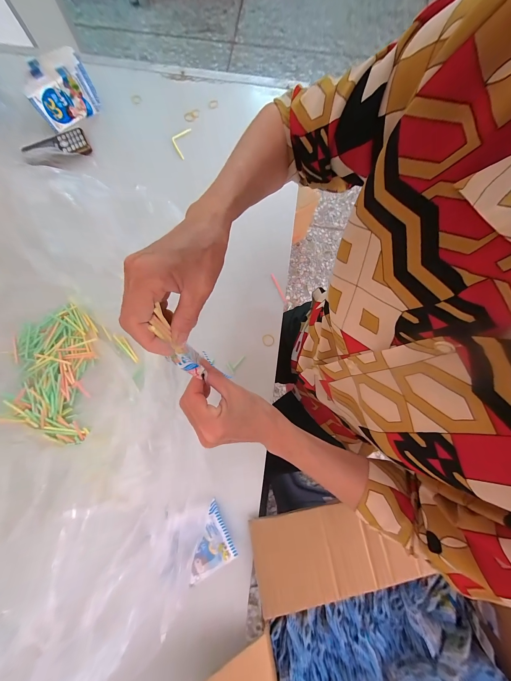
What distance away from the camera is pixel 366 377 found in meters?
0.253

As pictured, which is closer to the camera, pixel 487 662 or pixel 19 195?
pixel 19 195

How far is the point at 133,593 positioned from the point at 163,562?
38mm

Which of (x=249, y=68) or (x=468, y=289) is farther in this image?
(x=249, y=68)

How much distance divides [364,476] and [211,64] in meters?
2.797

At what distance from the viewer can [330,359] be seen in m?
0.343

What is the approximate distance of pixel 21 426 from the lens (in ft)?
1.170

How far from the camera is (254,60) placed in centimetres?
184.5

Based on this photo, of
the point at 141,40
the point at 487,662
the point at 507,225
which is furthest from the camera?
the point at 141,40

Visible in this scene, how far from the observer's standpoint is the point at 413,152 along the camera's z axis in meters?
0.177

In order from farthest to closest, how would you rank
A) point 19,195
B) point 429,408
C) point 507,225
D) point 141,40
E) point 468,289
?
point 141,40, point 19,195, point 429,408, point 468,289, point 507,225

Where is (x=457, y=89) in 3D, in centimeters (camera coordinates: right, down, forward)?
(13.0, -16.2, 15.1)

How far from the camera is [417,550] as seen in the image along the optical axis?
0.241 m

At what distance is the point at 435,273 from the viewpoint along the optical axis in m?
0.193

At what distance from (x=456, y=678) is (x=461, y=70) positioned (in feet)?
2.549

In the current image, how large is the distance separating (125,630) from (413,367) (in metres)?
0.411

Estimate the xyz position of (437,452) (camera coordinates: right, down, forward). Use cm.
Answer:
(15.1, 9.3, 19.4)

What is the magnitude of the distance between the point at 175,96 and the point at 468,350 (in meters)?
0.805

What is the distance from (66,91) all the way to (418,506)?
0.878 m

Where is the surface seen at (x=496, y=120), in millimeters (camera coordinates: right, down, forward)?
(148, -136, 144)

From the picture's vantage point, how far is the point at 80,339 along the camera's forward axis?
403 mm

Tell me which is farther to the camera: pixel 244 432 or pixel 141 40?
pixel 141 40

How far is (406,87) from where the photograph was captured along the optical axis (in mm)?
180
